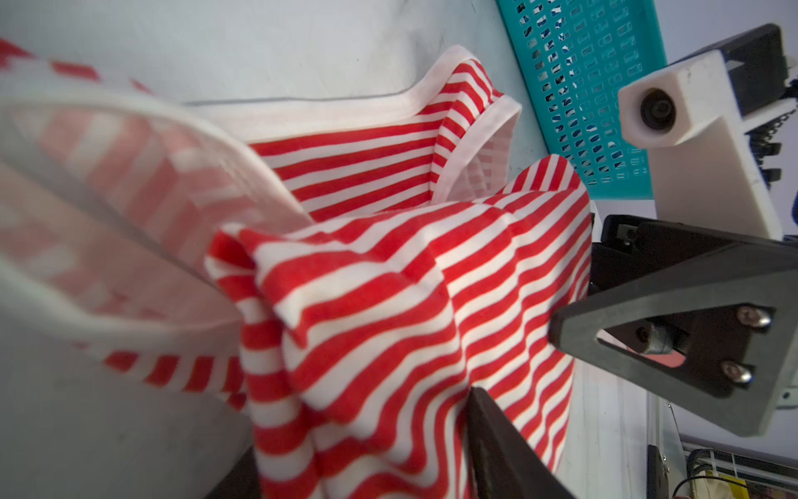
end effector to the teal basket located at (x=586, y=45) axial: 23.5 centimetres
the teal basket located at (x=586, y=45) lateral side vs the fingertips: Right
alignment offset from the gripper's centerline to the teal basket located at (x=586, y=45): Right: 17.7 centimetres, then up: 12.5 centimetres
